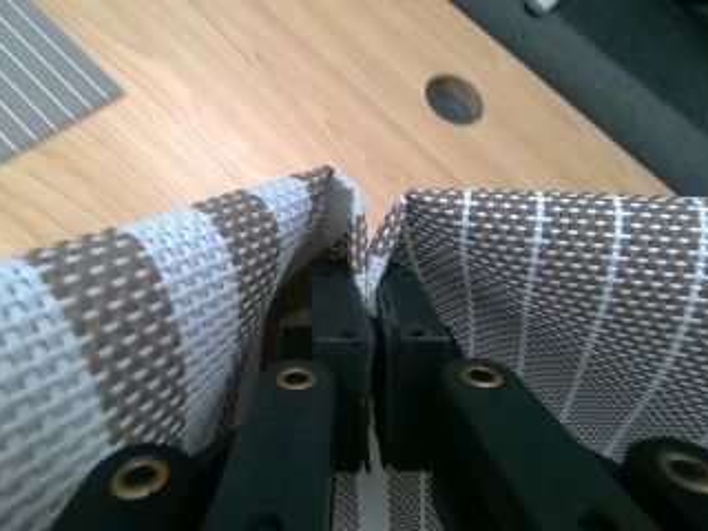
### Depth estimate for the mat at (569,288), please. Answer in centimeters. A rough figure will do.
10 cm

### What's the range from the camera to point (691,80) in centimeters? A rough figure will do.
152 cm

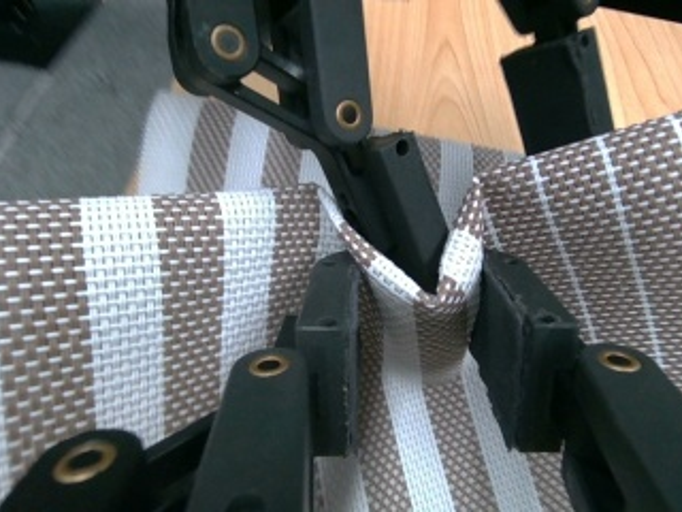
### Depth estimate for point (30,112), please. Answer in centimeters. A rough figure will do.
99 cm

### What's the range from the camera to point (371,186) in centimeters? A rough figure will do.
9 cm

